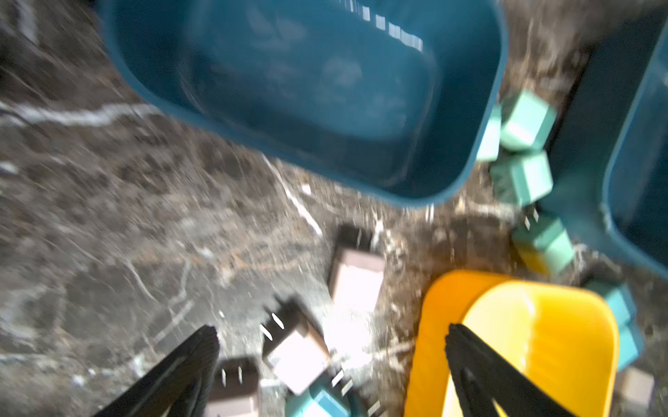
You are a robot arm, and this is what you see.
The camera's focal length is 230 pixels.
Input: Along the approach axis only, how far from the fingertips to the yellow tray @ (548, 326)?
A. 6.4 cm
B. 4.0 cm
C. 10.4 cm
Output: C
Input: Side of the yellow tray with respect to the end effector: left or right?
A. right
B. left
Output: A
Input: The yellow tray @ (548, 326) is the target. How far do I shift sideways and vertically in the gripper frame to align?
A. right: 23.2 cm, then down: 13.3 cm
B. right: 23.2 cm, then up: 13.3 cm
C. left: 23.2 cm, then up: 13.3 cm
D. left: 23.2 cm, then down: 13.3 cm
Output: A
